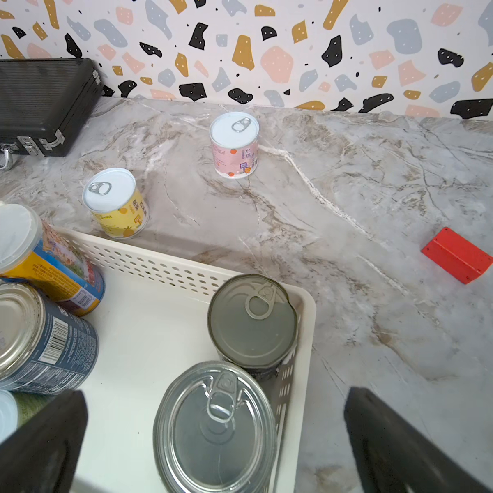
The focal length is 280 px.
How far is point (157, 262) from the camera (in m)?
0.31
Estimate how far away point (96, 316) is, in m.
0.36
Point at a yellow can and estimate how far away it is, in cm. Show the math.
Position in the image: (118, 204)
Endpoints: (95, 219), (137, 189)
Apparent size = √((137 - 95)² + (219 - 189)²) = 52 px
Actual size ≈ 6.8 cm
Depth = focal length × actual size / apparent size = 280 × 6.8 / 52 = 36.6 cm
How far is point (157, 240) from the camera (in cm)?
40.7
